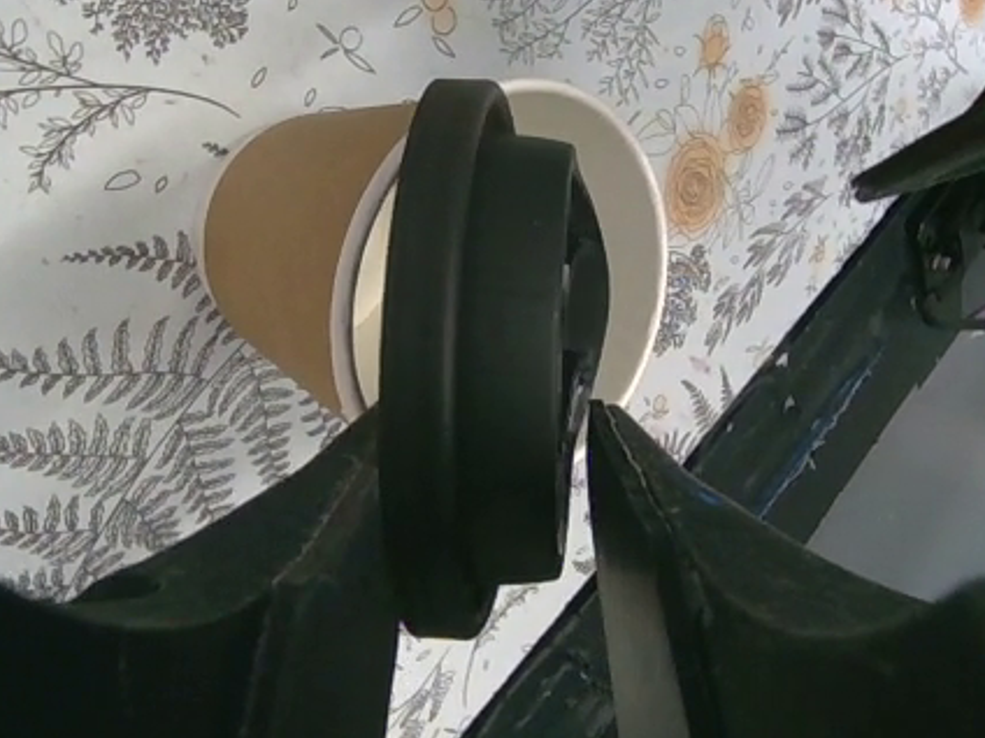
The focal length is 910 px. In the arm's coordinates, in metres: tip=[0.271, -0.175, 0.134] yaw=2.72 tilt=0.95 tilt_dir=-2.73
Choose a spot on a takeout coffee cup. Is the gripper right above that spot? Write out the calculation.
Takeout coffee cup: pixel (298, 210)
Going straight down, the gripper lands at: (252, 325)
Error right in the image ≈ -0.003 m
Error up in the image ≈ 0.029 m
Image right, in the arm's axes = (cos(yaw), sin(yaw)) = (cos(2.72), sin(2.72)) = (-0.912, 0.409)
Image up, in the arm's axes = (-sin(yaw), cos(yaw)) = (-0.409, -0.912)
Move = error right × image right + error up × image up = -0.003 × (-0.912, 0.409) + 0.029 × (-0.409, -0.912) = (-0.009, -0.028) m
Goal = tip + move = (0.271, -0.175) + (-0.009, -0.028) = (0.262, -0.203) m
Length of the move = √((-0.009)² + (-0.028)²) = 0.029 m
Lined up (within 0.02 m)? 0.029 ≥ 0.02, so no
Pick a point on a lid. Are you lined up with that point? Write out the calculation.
Lid: pixel (498, 272)
Going straight down, the gripper lands at: (252, 325)
Error right in the image ≈ -0.019 m, after correcting for the viewing angle (in raw pixels, the point is right of the landing spot)
Error up in the image ≈ 0.030 m
Image right, in the arm's axes = (cos(yaw), sin(yaw)) = (cos(2.72), sin(2.72)) = (-0.912, 0.409)
Image up, in the arm's axes = (-sin(yaw), cos(yaw)) = (-0.409, -0.912)
Move = error right × image right + error up × image up = -0.019 × (-0.912, 0.409) + 0.030 × (-0.409, -0.912) = (0.005, -0.035) m
Goal = tip + move = (0.271, -0.175) + (0.005, -0.035) = (0.276, -0.210) m
Length of the move = √(0.005² + (-0.035)²) = 0.035 m
Lined up (within 0.02 m)? 0.035 ≥ 0.02, so no
